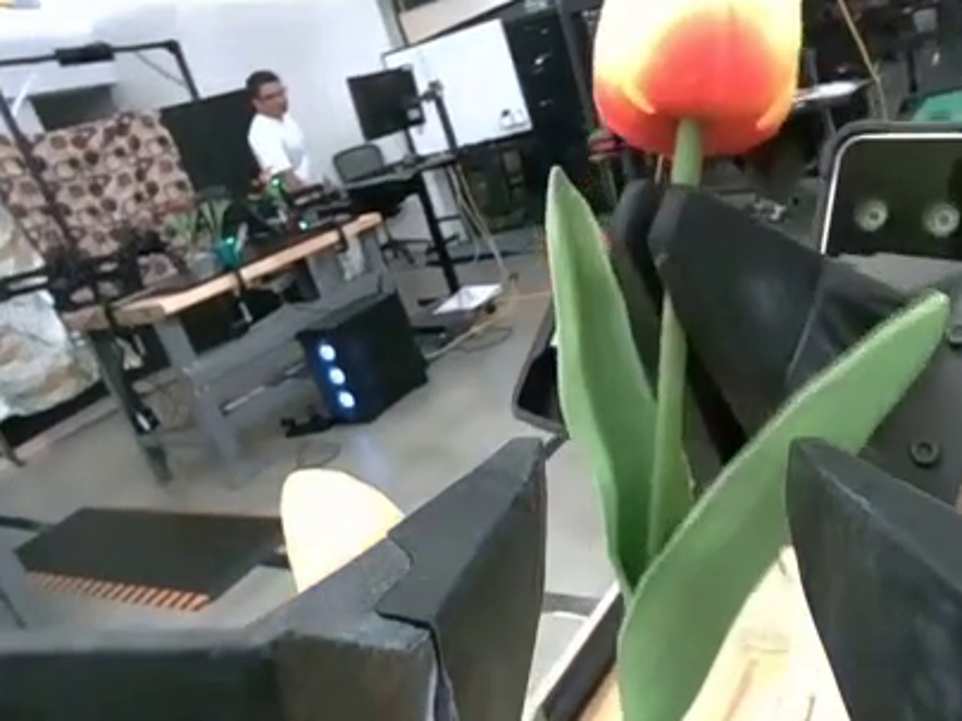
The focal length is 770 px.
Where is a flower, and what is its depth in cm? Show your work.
Location: (696, 39)
Edge pixels: (596, 30), (798, 30)
Size in the image = 798 − 596 = 202 px
Physical size ≈ 3.3 cm
Depth = focal length × physical size / size in the image = 770 × 3.3 / 202 = 12.6 cm
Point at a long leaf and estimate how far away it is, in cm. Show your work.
Location: (601, 379)
Edge pixels: (560, 388), (644, 371)
Size in the image = √((644 − 560)² + (388 − 371)²) = 86 px
Physical size ≈ 1.5 cm
Depth = focal length × physical size / size in the image = 770 × 1.5 / 86 = 13.4 cm
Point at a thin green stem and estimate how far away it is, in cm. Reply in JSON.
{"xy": [670, 481], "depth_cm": 13.1}
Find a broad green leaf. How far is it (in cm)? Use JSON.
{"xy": [717, 558], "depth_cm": 12.5}
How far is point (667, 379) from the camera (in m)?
0.133
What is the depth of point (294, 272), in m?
3.998
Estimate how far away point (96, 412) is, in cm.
446.2
